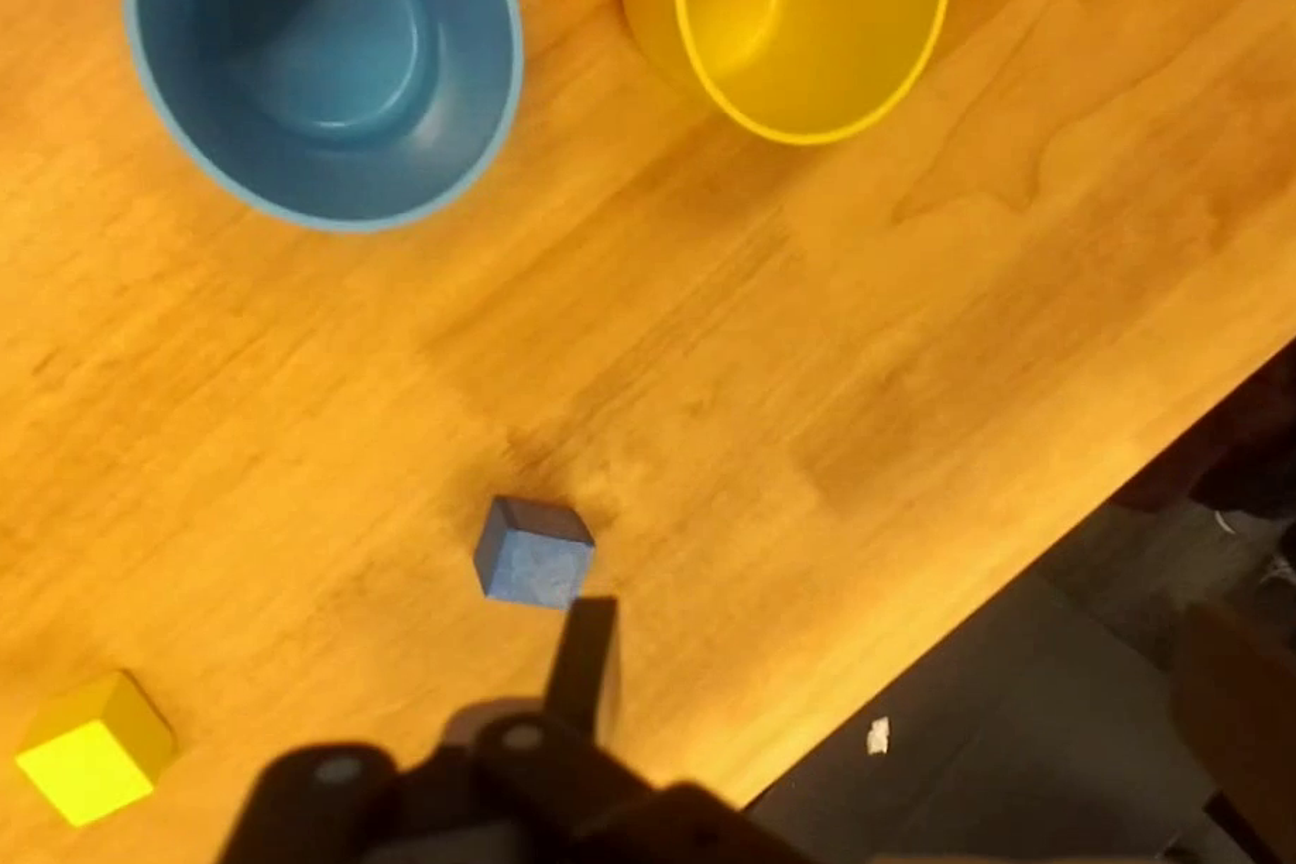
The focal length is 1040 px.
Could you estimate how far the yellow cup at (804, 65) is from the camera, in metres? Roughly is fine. 0.33
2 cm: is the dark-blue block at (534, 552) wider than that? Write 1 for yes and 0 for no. 1
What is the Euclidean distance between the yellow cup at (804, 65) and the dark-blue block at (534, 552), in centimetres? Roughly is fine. 19
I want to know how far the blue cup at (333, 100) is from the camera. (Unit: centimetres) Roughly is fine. 30
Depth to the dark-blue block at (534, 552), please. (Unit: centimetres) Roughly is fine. 37
